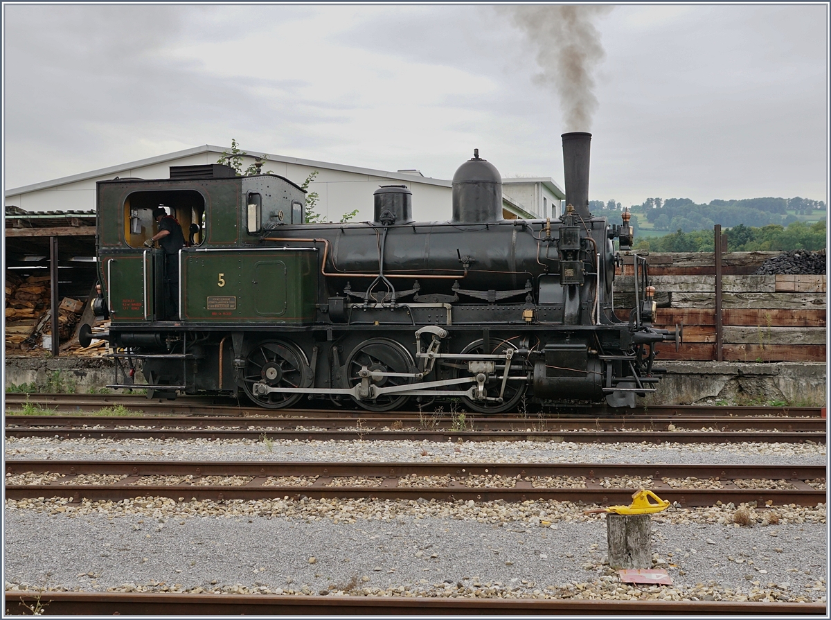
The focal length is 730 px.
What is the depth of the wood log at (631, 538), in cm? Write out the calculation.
Edge pixels: (629, 515), (629, 568)
Physical size ~ 31.7 cm
Size in pixels = 568 - 515 = 53 px
Depth = focal length * physical size / size in pixels = 730 * 31.7 / 53 = 436.6 cm
